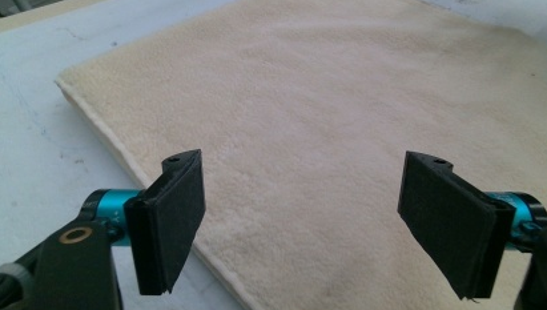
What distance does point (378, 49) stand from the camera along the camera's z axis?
0.902ft

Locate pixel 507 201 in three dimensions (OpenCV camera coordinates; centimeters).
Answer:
(6.0, 1.2, 7.4)

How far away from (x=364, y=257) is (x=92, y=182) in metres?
0.172

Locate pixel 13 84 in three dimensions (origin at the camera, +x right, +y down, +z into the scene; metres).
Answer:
(-0.216, -0.059, 0.240)

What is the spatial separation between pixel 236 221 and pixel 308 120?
97 mm

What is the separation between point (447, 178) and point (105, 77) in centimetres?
23.6

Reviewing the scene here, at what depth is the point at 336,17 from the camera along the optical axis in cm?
29.8

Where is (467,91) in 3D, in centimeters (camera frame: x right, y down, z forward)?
(17.0, -5.6, 25.1)

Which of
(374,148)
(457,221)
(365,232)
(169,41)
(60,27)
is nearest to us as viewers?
(457,221)

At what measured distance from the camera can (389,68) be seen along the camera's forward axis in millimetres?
263

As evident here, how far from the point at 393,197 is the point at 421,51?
0.566 ft

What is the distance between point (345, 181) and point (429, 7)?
0.260 m

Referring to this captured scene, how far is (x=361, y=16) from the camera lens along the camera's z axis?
0.988 feet

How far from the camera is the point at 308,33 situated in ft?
0.924

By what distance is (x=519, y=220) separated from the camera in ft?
0.232

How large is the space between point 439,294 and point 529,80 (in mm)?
234

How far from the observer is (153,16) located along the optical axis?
0.314 m

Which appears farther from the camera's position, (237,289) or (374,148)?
(374,148)

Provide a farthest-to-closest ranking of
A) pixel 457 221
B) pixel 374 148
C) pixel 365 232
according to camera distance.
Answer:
pixel 374 148, pixel 365 232, pixel 457 221

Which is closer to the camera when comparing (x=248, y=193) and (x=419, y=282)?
(x=419, y=282)

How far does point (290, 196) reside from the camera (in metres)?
0.182

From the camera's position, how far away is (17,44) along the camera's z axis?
0.276 metres
